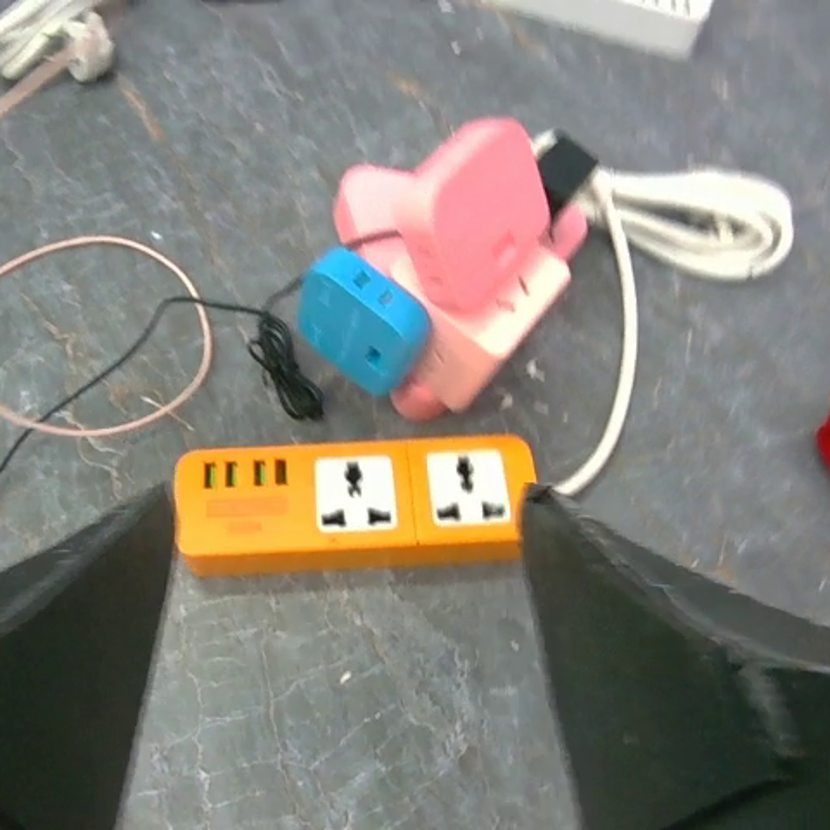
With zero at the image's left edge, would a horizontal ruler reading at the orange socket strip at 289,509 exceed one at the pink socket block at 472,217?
No.
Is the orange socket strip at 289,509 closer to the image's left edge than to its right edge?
Yes.
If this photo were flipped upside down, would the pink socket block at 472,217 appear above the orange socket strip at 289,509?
No.
